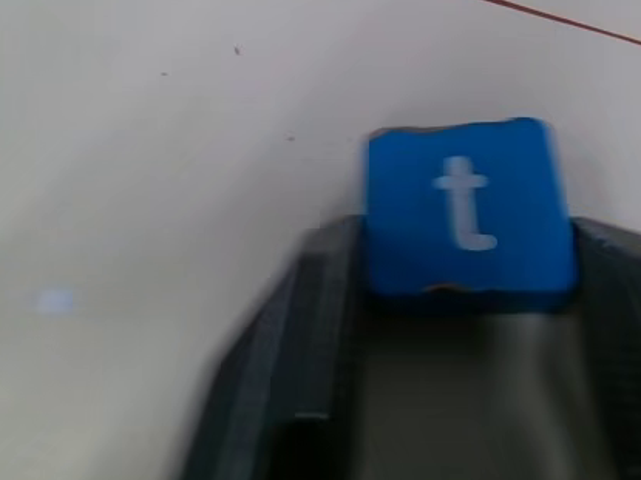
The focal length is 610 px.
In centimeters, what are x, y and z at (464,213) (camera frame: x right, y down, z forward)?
(2.3, -0.4, 9.6)

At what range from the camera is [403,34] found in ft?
0.443

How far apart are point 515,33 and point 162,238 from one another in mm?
87

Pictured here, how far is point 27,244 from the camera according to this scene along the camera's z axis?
119mm

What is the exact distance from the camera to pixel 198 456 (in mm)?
63

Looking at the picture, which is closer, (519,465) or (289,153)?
(519,465)

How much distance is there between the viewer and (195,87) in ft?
0.439

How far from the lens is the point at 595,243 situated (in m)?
0.084

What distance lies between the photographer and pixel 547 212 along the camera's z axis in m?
0.094

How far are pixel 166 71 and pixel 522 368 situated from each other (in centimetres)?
9.8

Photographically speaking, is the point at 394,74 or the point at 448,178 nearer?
the point at 448,178

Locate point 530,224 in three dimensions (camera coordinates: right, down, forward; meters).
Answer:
(0.033, -0.002, 0.093)

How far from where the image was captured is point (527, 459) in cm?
8.6

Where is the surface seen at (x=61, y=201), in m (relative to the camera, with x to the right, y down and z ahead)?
(-0.051, -0.008, 0.123)

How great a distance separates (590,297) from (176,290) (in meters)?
0.068

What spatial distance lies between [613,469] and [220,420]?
5.0 cm

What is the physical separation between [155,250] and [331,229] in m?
0.038

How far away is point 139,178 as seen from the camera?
12.3 centimetres

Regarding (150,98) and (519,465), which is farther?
(150,98)

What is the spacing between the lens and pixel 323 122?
12.5cm
